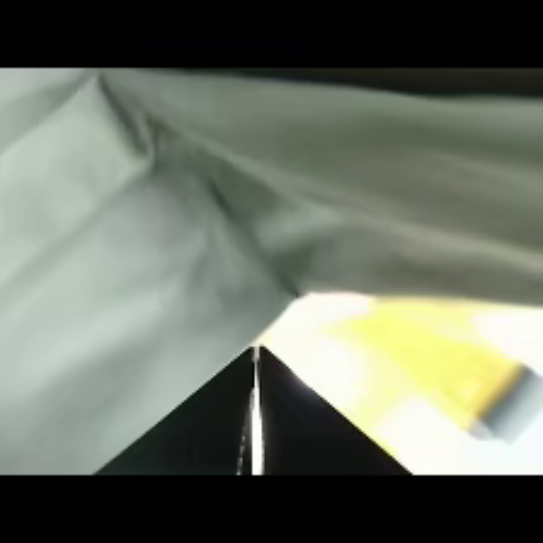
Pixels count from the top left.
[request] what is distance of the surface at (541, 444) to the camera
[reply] Around 47.1 cm.
